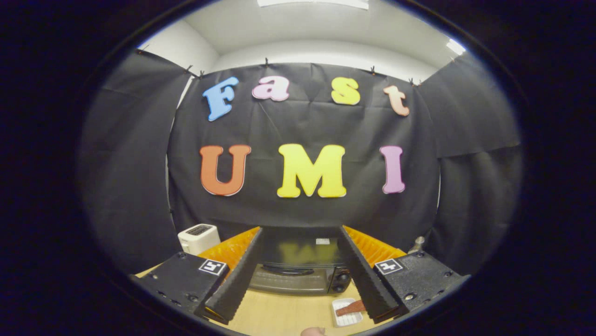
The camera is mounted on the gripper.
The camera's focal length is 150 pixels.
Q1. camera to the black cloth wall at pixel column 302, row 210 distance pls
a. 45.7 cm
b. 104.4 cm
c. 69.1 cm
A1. c

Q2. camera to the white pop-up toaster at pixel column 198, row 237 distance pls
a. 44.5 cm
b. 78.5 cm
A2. a

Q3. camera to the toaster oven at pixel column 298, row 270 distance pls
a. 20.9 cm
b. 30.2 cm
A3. b

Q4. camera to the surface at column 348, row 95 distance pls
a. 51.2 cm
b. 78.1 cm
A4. b

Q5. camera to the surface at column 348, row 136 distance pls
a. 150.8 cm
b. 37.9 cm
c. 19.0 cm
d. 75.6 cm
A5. d

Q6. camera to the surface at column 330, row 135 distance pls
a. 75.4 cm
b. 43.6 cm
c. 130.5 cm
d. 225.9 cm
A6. a

